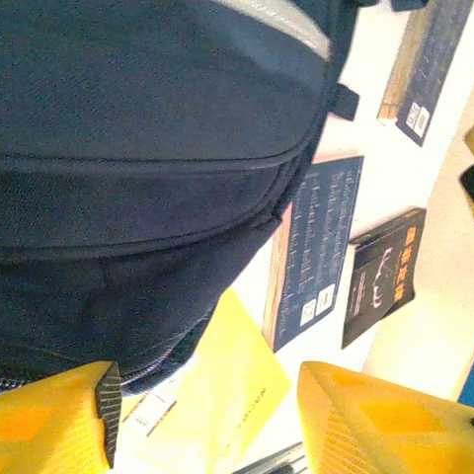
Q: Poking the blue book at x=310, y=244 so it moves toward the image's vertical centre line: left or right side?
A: Right.
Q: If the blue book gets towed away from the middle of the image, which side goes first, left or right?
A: Right.
